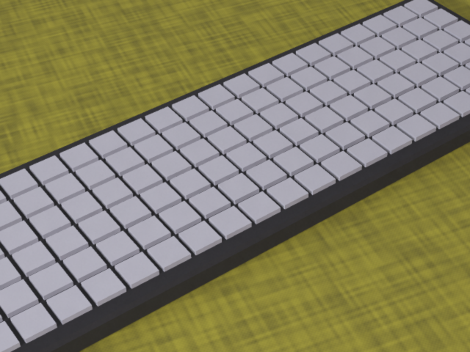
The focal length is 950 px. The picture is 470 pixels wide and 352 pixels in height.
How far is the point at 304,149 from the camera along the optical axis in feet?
1.780

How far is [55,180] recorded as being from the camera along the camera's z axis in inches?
20.66

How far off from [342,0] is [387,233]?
241mm

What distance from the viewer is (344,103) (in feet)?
1.879

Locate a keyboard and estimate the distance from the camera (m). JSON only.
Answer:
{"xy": [225, 174], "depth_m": 0.526}

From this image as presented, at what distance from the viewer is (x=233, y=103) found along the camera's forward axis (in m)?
0.575

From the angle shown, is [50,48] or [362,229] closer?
[362,229]

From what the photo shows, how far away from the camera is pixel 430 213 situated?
52.3cm

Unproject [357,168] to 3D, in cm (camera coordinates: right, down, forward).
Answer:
(6.8, -0.4, 52.8)

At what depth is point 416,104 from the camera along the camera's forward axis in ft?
1.870

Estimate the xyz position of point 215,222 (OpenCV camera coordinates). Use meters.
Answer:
(-0.010, 0.024, 0.497)

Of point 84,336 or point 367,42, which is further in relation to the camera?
point 367,42

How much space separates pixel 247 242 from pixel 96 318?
0.088 m

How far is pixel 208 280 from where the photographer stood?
48.6 centimetres

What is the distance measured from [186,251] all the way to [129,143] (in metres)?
0.097

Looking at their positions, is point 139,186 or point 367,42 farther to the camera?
point 367,42

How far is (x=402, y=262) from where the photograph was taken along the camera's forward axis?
19.53 inches

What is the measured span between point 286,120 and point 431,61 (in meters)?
0.110
